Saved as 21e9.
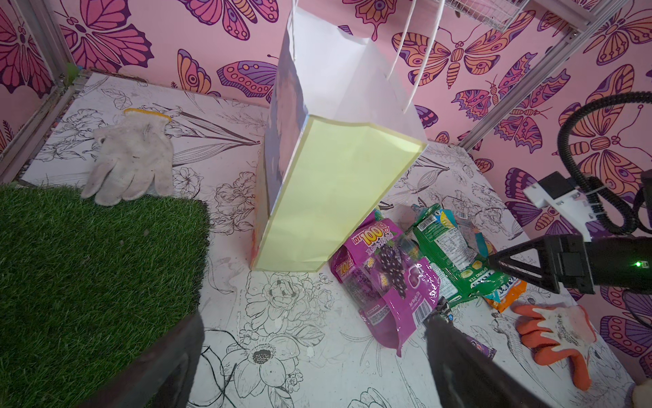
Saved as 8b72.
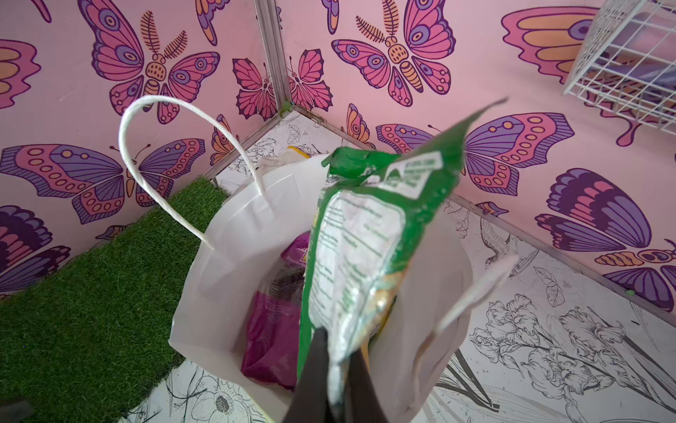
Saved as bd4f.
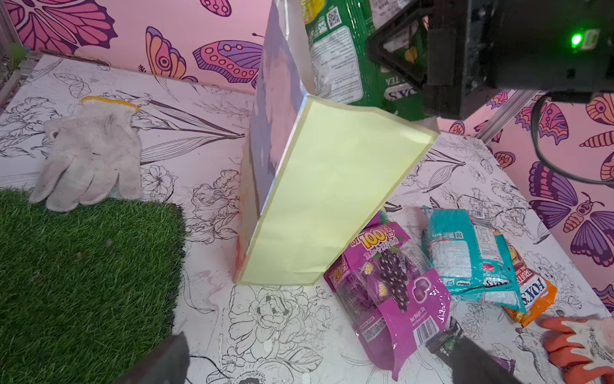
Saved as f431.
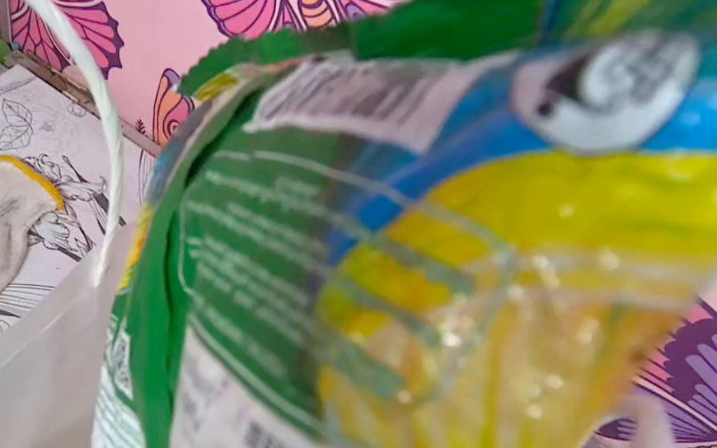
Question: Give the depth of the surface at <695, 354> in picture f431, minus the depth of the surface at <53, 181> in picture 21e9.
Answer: 18.1 centimetres.

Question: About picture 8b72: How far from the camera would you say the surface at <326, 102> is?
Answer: 61.5 centimetres.

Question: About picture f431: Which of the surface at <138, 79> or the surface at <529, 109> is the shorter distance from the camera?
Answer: The surface at <529, 109>.

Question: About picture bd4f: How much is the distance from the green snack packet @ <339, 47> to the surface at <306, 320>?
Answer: 30.3 centimetres.

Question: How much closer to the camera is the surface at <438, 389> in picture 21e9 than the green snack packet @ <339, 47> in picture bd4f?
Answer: 14.7 centimetres.

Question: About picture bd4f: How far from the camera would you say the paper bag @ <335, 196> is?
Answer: 23.6 centimetres.

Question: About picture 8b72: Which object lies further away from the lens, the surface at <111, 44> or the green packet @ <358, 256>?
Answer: The surface at <111, 44>.

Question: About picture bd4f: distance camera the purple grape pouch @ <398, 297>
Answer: 34.1 centimetres.

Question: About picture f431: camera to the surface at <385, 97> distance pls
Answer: 6.6 centimetres.

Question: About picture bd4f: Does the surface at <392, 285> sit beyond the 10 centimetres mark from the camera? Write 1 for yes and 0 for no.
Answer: 1

